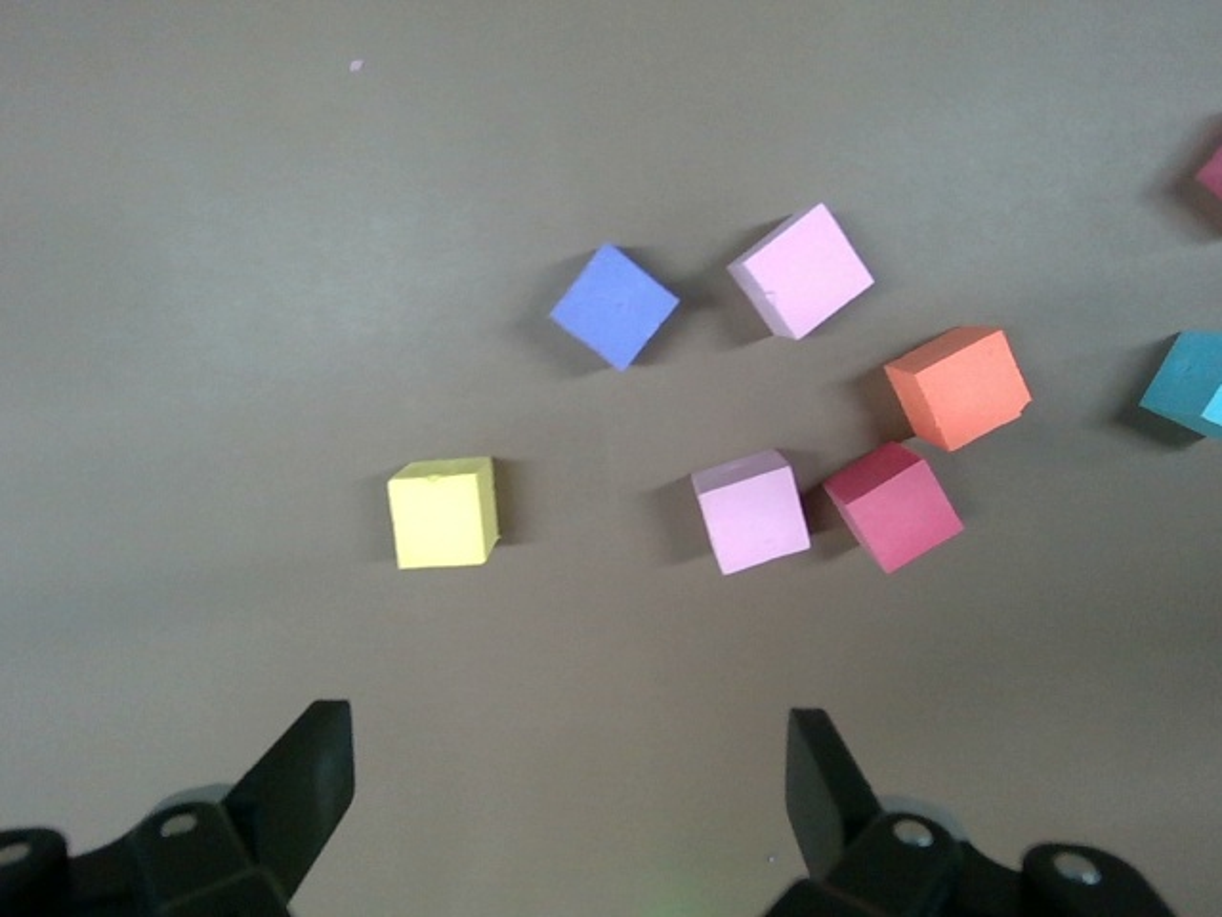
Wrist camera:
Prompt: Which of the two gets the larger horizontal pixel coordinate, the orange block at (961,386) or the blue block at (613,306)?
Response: The orange block.

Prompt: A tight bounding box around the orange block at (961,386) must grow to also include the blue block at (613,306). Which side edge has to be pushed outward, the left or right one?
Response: Left.

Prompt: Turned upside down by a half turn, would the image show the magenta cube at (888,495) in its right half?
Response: No.

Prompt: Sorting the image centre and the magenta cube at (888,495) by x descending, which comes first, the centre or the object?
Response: The object.

